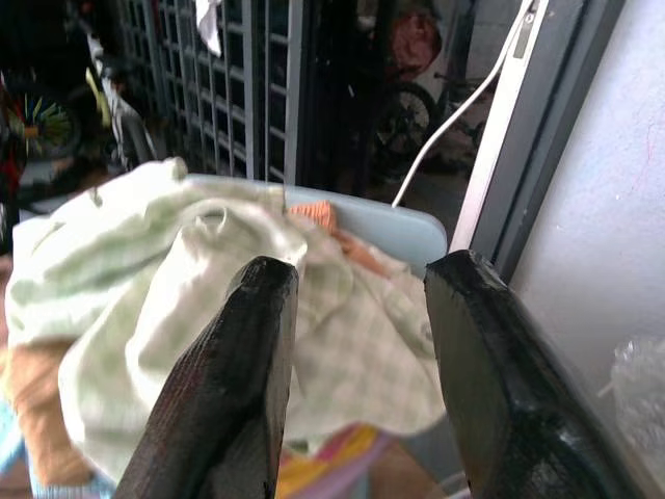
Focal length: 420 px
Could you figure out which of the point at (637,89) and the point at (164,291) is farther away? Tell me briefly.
The point at (637,89) is the more distant one.
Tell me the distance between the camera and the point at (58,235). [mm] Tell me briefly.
296 mm or so.
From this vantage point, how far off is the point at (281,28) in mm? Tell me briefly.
Its depth is about 1071 mm.
